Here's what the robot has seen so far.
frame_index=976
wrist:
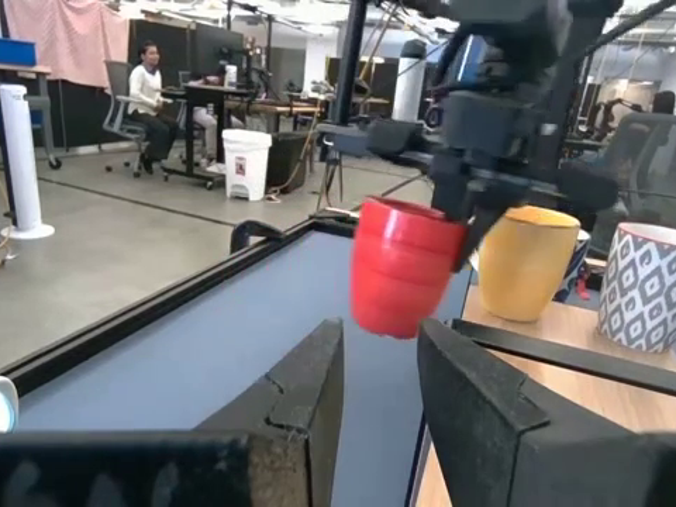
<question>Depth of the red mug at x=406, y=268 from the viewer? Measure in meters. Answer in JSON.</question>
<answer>{"estimate_m": 0.352}</answer>
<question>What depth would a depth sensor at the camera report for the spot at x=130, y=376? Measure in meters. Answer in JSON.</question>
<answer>{"estimate_m": 0.383}</answer>
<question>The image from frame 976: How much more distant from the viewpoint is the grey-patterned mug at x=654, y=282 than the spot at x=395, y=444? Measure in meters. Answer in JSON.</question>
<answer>{"estimate_m": 0.054}</answer>
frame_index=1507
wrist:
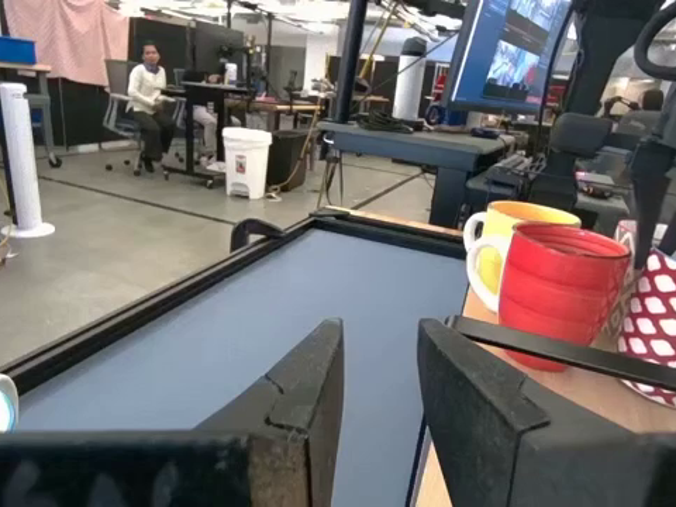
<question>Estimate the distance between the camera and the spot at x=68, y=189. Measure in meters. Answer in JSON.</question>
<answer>{"estimate_m": 3.503}</answer>
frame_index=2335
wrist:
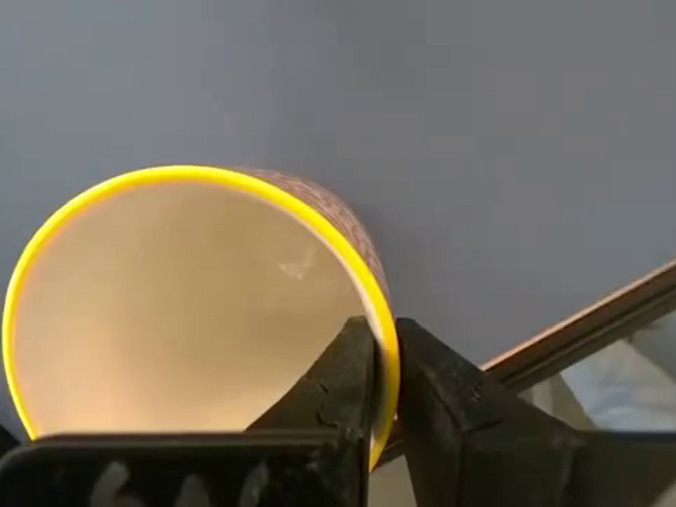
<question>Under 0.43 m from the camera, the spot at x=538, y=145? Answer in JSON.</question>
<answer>{"estimate": true}</answer>
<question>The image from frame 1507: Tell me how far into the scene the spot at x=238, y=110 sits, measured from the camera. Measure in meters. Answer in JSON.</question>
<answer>{"estimate_m": 3.945}</answer>
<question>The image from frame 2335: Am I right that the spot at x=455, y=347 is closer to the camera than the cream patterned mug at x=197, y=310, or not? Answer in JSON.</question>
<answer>{"estimate": false}</answer>
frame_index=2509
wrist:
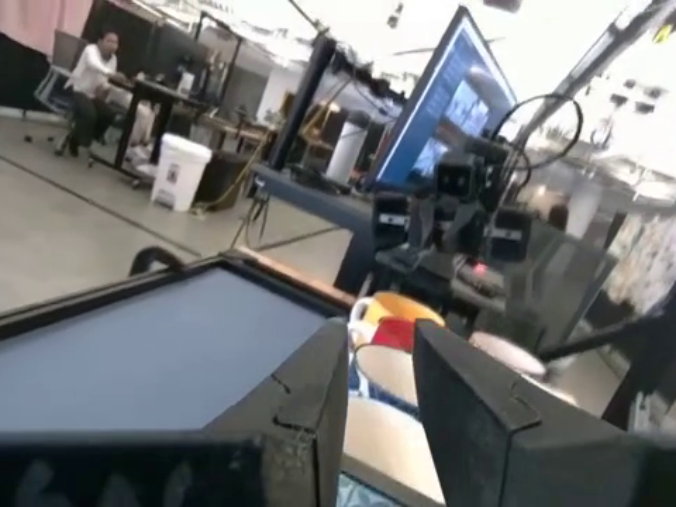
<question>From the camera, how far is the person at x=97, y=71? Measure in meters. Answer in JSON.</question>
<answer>{"estimate_m": 3.609}</answer>
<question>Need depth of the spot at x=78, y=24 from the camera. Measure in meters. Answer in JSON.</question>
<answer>{"estimate_m": 3.925}</answer>
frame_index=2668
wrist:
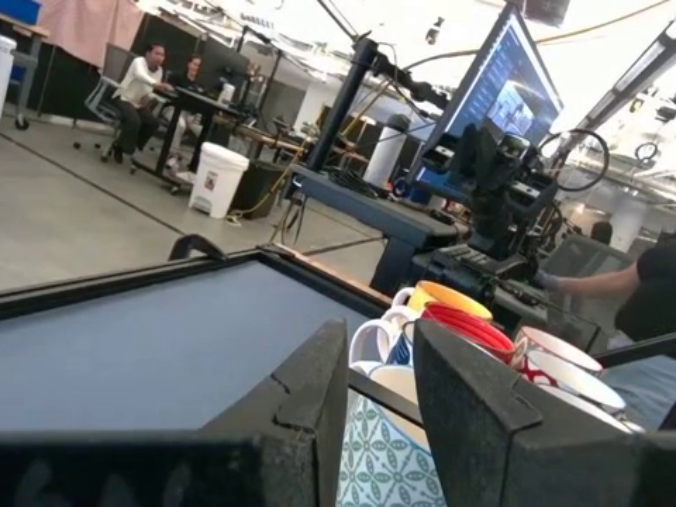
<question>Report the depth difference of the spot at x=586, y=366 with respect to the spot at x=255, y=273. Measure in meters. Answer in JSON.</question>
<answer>{"estimate_m": -0.322}</answer>
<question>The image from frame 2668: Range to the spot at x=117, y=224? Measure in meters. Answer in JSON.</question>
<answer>{"estimate_m": 2.792}</answer>
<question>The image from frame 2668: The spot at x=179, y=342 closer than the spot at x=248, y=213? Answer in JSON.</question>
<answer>{"estimate": true}</answer>
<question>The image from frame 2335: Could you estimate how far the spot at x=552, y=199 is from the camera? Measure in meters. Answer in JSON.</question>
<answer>{"estimate_m": 0.194}</answer>
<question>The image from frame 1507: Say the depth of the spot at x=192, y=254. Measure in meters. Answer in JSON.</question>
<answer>{"estimate_m": 2.552}</answer>
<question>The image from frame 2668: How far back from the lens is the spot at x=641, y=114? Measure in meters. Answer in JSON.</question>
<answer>{"estimate_m": 4.024}</answer>
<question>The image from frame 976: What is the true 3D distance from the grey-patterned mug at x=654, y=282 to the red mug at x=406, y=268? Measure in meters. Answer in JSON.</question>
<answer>{"estimate_m": 0.229}</answer>
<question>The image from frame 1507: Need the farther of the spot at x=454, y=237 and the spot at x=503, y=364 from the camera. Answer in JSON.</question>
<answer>{"estimate": "spot at x=454, y=237"}</answer>
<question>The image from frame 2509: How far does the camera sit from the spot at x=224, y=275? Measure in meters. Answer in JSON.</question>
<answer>{"estimate_m": 0.810}</answer>
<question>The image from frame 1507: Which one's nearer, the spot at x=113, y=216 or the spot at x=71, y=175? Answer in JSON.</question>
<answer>{"estimate": "spot at x=113, y=216"}</answer>
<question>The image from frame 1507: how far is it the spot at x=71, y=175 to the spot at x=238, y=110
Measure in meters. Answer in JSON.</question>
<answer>{"estimate_m": 1.545}</answer>
